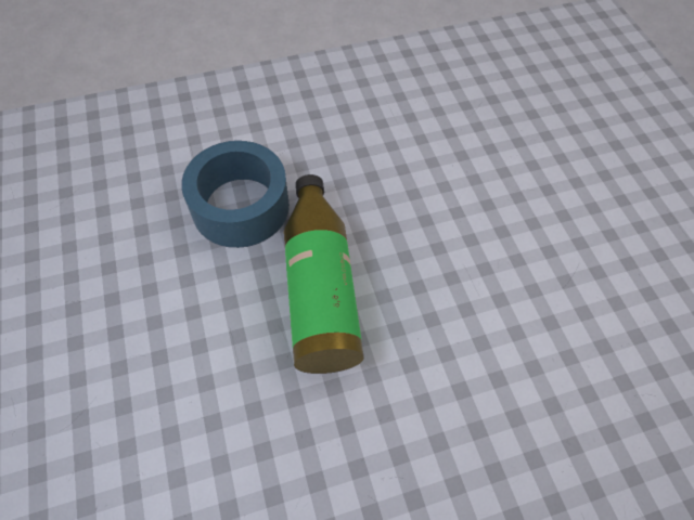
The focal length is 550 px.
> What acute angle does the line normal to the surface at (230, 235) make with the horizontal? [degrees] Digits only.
0
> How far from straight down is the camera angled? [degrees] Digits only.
30
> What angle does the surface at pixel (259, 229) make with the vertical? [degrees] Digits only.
0
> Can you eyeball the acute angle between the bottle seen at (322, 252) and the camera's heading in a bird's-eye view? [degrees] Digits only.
9
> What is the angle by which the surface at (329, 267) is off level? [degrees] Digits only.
16
